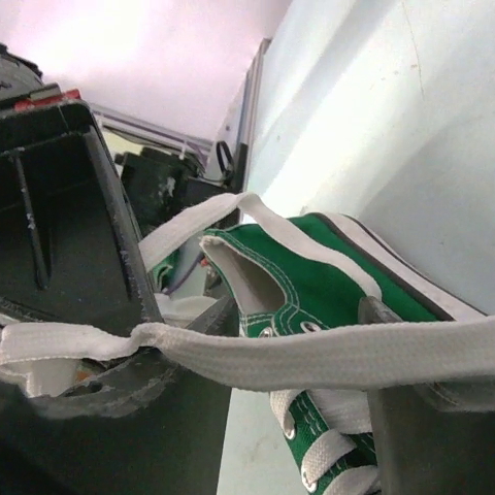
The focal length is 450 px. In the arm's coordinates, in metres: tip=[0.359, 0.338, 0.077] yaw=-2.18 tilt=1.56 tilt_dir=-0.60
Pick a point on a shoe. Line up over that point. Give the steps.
Shoe: at (321, 284)
Spot straight below the gripper: (295, 301)
Offset right in the picture ≈ -0.016 m, ignoring height (the point only appears right of the landing spot because of the viewpoint)
Offset up in the picture ≈ 0.023 m
Picture right, in the arm's axes = (cos(yaw), sin(yaw)) = (cos(-2.18), sin(-2.18)) = (-0.572, -0.820)
Picture up, in the arm's axes = (-sin(yaw), cos(yaw)) = (0.820, -0.572)
Move = offset right × picture right + offset up × picture up = -0.016 × (-0.572, -0.820) + 0.023 × (0.820, -0.572) = (0.028, 0.000) m
Target = tip + move = (0.359, 0.338) + (0.028, 0.000) = (0.387, 0.338) m
Length of the move = √(0.028² + 0.000²) = 0.028 m
Lined up already (within 0.02 m)? 0.028 ≥ 0.02, so no
